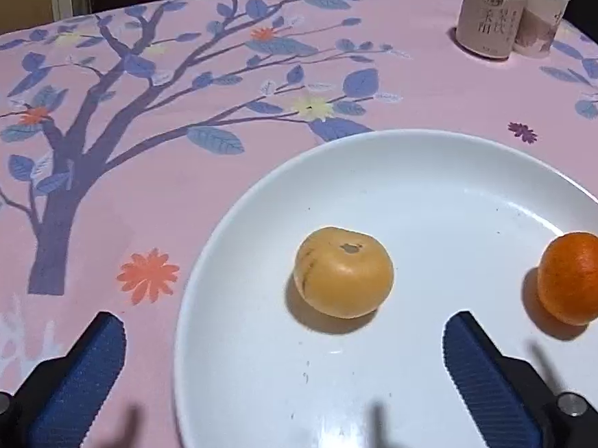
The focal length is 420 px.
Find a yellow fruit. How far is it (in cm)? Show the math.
Location: (341, 267)
Edge pixels: (333, 316), (353, 232)
Size in the image = √((353 − 333)² + (316 − 232)²) = 86 px
Real size ≈ 3.7 cm
Distance = focal length × real size ÷ size in the image = 420 × 3.7 ÷ 86 = 18.1 cm
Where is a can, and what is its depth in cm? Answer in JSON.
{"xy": [493, 4], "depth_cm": 33.8}
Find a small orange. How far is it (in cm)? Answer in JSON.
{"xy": [577, 273], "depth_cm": 15.9}
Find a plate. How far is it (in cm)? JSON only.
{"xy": [332, 443], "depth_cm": 14.9}
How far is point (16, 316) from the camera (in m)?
0.187
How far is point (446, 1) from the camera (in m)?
0.479
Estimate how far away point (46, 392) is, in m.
0.073
